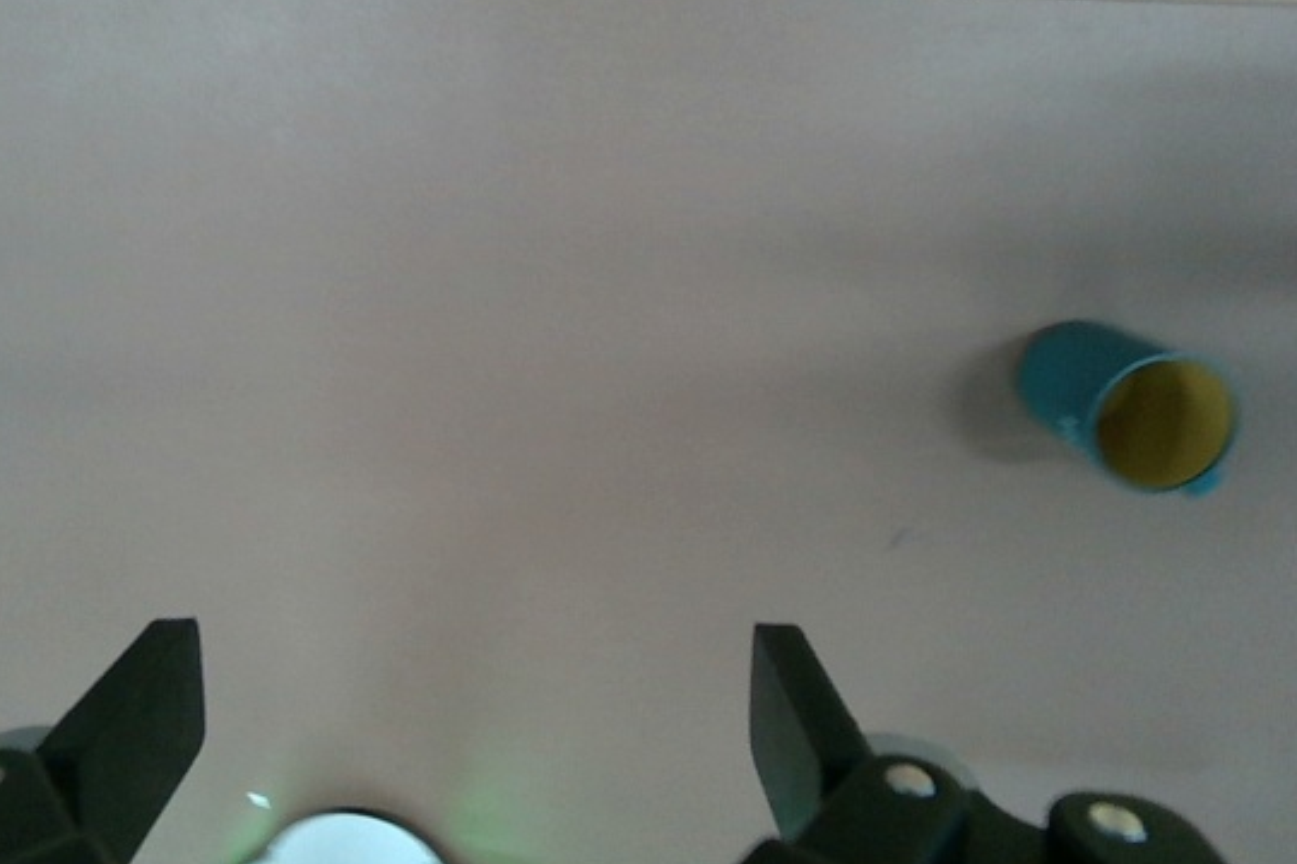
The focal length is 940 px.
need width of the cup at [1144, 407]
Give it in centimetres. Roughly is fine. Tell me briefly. Close to 8 cm.
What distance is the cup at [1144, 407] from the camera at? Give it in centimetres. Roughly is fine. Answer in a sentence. It's about 58 cm away.
